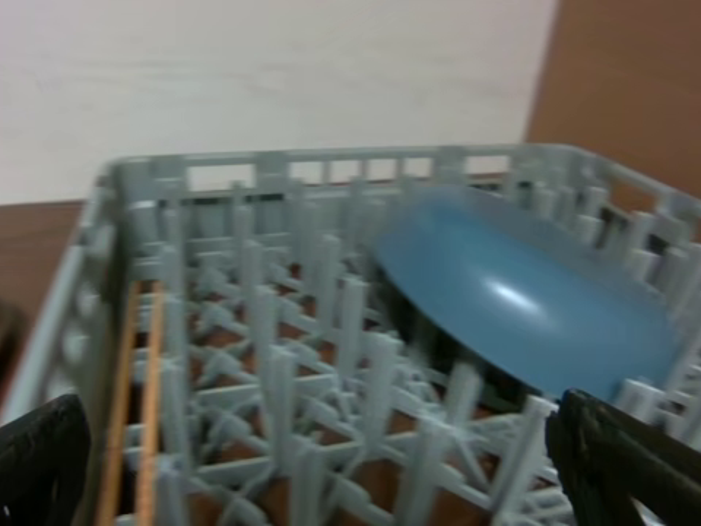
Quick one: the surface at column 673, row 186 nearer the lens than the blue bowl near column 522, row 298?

nope

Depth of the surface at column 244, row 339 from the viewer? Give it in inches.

13.7 in

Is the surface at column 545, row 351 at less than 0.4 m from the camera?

yep

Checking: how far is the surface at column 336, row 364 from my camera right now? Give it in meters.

0.310 m

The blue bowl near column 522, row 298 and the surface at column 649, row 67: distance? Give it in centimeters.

42.9 cm

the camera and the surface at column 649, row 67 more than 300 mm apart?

yep

